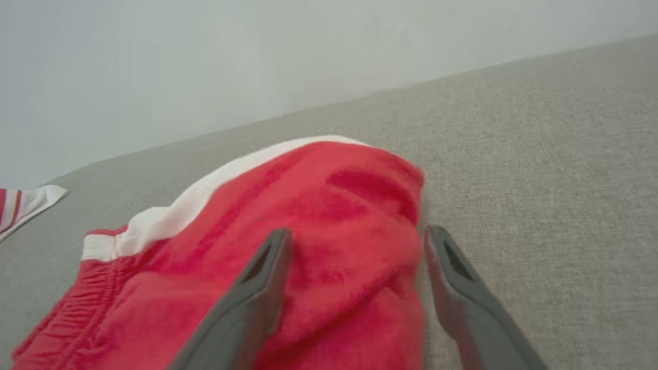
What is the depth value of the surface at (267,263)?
0.094 m
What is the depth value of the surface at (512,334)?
0.063 m
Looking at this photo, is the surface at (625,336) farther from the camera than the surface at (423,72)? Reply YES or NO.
NO
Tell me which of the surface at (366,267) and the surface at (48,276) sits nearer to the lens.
The surface at (366,267)
